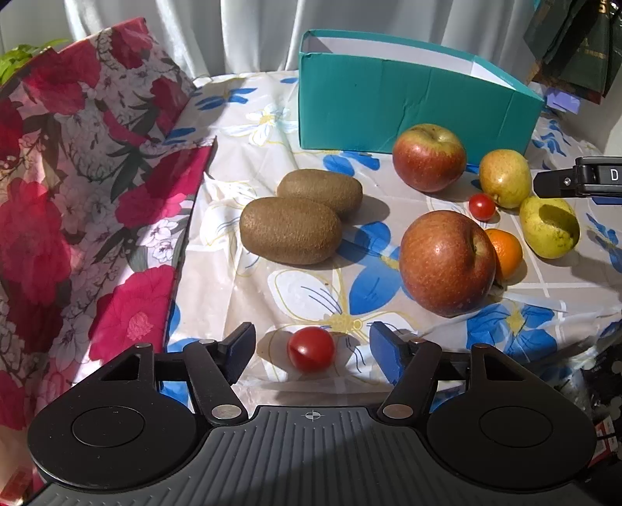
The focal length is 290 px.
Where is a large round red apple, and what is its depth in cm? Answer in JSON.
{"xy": [446, 252], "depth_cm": 15.3}
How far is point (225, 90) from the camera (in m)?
0.441
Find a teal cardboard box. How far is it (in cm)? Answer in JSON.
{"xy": [366, 86], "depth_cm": 24.3}
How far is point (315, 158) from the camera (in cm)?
29.4
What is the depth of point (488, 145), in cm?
28.0
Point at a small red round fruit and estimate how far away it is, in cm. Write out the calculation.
Location: (311, 350)
Endpoints: (289, 357), (334, 342)
Size in the image = sqrt((334 - 289)^2 + (357 - 342)^2) = 47 px
True size ≈ 2.6 cm
Distance = focal length * true size / size in the image = 290 * 2.6 / 47 = 16.0 cm
